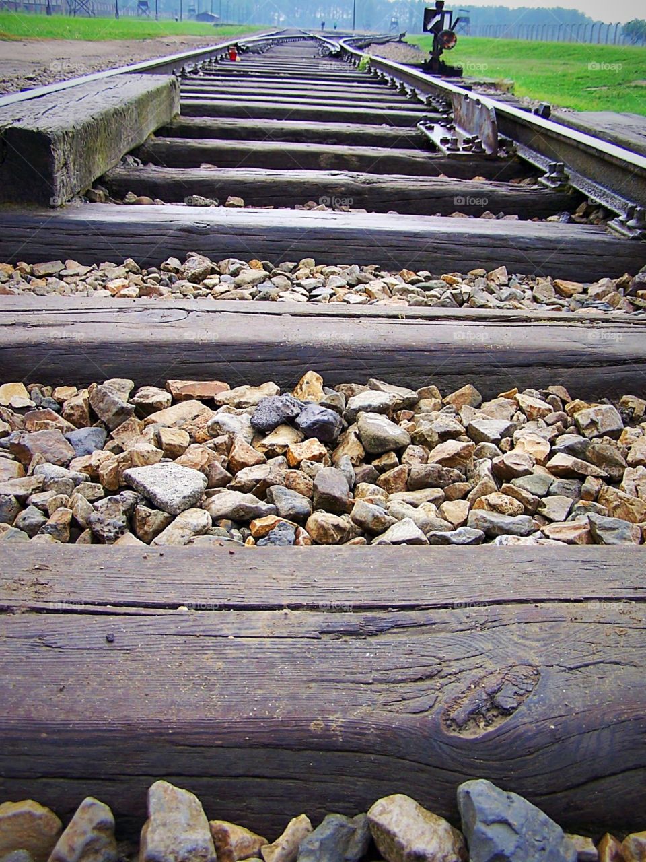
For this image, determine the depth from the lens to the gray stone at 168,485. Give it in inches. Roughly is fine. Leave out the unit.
36
